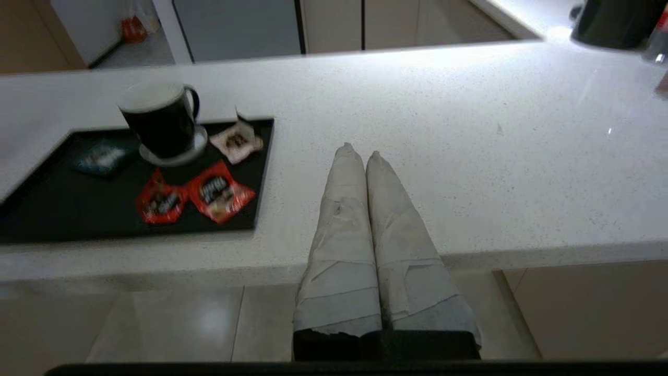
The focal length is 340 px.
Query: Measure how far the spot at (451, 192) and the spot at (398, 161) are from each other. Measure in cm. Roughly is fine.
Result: ~9 cm
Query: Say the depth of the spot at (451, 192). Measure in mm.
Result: Maybe 418 mm.
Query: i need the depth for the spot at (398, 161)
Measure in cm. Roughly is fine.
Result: Estimated at 47 cm.
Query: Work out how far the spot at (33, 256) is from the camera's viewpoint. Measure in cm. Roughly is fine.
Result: Somewhere near 37 cm.
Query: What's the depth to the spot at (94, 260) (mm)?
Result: That's 368 mm.
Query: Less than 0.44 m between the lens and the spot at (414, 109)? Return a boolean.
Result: false
